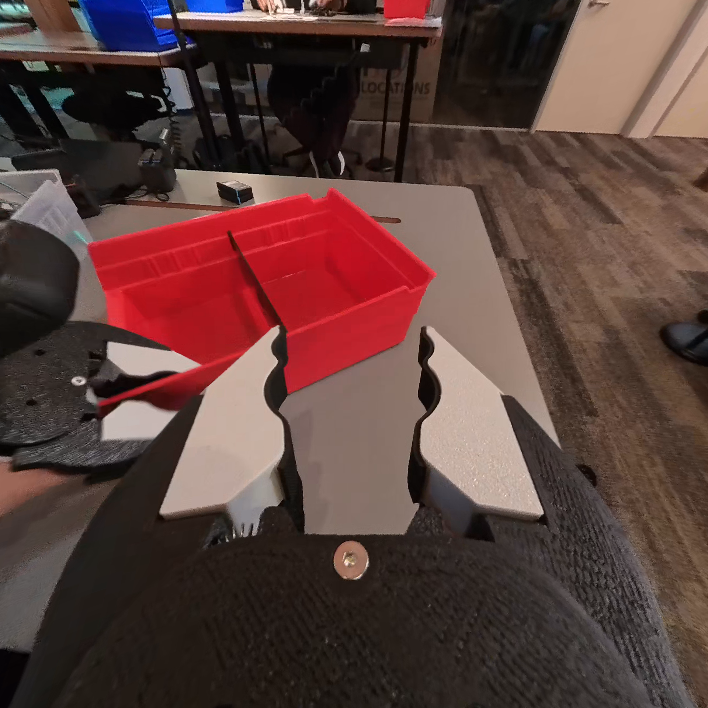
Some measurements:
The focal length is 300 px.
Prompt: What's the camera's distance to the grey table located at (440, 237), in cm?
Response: 51.5 centimetres

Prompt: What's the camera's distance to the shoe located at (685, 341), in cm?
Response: 128.8 centimetres

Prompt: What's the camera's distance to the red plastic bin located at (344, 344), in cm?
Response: 28.8 centimetres

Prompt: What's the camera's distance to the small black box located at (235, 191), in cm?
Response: 55.9 centimetres

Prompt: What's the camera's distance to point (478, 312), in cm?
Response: 39.7 centimetres

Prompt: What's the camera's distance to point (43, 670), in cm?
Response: 4.2 centimetres

